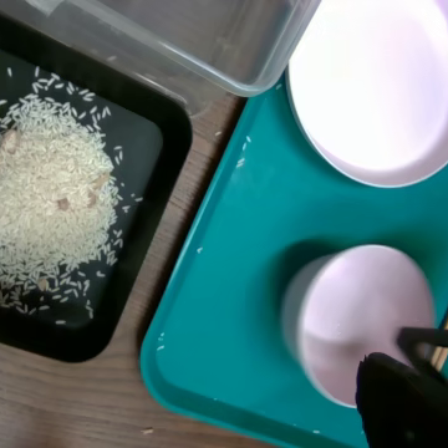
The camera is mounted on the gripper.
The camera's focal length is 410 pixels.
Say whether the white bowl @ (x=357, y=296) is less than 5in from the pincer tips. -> No.
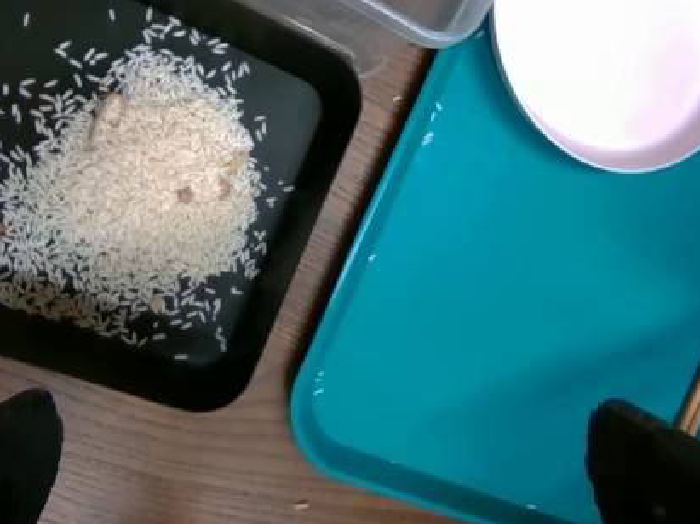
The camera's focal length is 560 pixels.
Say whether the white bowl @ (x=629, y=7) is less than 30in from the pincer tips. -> Yes.
